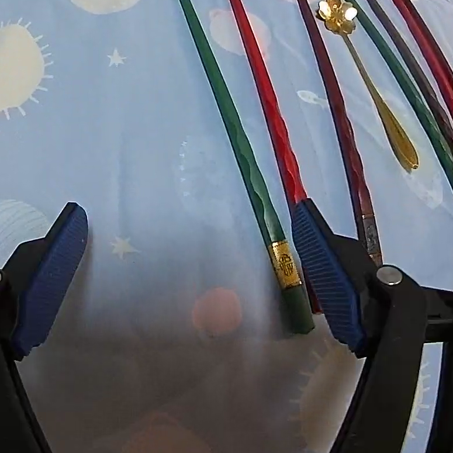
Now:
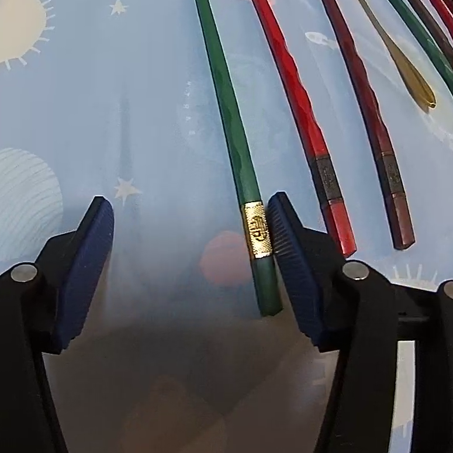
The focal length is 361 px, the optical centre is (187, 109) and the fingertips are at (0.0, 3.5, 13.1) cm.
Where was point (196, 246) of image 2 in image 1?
[187, 301]
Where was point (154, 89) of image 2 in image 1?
[151, 148]
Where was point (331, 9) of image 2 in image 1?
[324, 64]
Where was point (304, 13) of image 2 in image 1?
[298, 69]
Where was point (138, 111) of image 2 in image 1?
[135, 170]
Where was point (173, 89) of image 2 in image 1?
[169, 149]
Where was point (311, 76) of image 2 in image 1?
[300, 137]
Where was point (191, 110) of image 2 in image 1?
[186, 172]
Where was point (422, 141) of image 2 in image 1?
[402, 201]
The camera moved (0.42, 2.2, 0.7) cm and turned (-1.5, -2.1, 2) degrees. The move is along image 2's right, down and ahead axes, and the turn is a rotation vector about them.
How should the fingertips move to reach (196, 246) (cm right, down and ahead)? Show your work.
Same point in image 1: (187, 301)
Lens distortion: too large to triangulate
Estimated depth ~ 11.7 cm
Right of the camera ~ 0.3 cm
Down from the camera ~ 4.7 cm
From the fingertips = (right, down, depth) - fingertips = (0.3, 4.7, 11.7) - (0.0, 3.5, 13.1) = (0.3, 1.2, -1.4) cm
Between the fingers? yes
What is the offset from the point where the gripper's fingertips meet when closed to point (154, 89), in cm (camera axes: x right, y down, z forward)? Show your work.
Same point in image 1: (151, 148)
Lens distortion: small
With the camera's turn undone = (151, 148) rotated by (1.5, 2.1, -2) degrees = (166, 139)
Shift in y = 139 - 89 = 50 px
Pixels from centre = 139 - 109 = 30 px
Depth = (focal length * move down - pixels from centre * move ahead) / shift = (361 * 2.2 - 30 * 0.7) / 50 = (794.2 - 21) / 50 = 773.2 / 50 = 15.5 cm
Right of the camera = (x - centre x) * depth / focal length = (154 - 187) * 15.5 / 361 = -1.4 cm
Down from the camera = (y - centre y) * depth / focal length = (89 - 109) * 15.5 / 361 = -0.9 cm
From the fingertips = (right, down, depth) - fingertips = (-1.4, -0.9, 15.5) - (0.0, 3.5, 13.1) = (-1.4, -4.4, 2.4) cm
Between the fingers? no
